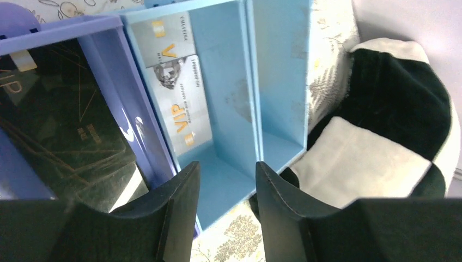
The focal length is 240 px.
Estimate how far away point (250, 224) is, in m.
0.388
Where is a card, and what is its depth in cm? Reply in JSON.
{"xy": [175, 76], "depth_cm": 19.7}
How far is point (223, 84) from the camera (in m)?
0.197
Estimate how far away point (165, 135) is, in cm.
14.1
